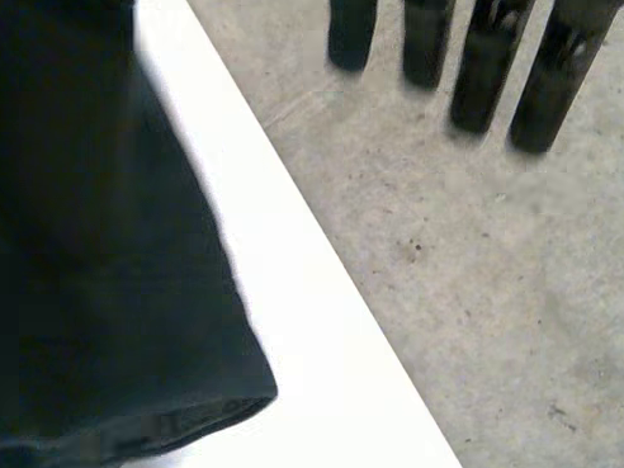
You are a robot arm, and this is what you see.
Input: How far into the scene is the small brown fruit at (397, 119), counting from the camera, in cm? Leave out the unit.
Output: not visible
Input: Give the pixel coordinates of the floor.
Output: (572, 284)
Input: For the log: distance between the surface at (316, 31) and the surface at (436, 242), in cm? Leave out the unit.
Output: 26.9
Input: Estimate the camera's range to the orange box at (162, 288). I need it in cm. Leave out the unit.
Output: not visible
